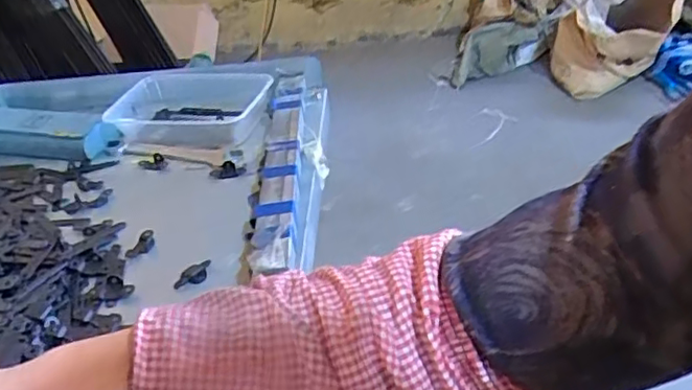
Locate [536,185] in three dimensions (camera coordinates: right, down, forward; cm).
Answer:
(62.6, -3.1, 210.6)

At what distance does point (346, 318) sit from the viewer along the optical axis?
0.339 m

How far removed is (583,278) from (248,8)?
8.701 feet

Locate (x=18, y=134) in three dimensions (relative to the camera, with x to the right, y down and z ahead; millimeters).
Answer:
(-351, -65, 679)

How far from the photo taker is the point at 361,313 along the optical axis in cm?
33.9

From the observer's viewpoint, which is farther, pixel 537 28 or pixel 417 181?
pixel 537 28

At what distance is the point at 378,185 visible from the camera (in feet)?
6.423

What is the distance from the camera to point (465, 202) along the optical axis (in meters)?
2.005

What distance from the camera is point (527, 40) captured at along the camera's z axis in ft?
8.511

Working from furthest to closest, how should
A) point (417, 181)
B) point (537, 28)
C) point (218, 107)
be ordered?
point (537, 28) > point (417, 181) > point (218, 107)

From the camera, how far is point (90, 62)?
5.512 ft

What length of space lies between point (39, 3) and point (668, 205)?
1.522 m

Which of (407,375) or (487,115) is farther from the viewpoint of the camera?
(487,115)

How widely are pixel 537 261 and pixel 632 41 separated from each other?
7.350 feet

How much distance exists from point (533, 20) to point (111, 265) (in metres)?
2.411

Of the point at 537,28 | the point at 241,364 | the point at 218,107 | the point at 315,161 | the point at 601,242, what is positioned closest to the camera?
the point at 601,242

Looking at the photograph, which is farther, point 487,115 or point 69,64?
point 487,115

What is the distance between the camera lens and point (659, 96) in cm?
225.3

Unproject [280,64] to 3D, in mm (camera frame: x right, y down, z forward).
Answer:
(-75, -149, 727)

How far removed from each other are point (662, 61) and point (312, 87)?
6.706 ft

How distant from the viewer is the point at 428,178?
6.661 feet

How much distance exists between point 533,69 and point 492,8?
29.1 cm

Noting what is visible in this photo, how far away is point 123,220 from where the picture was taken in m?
0.559
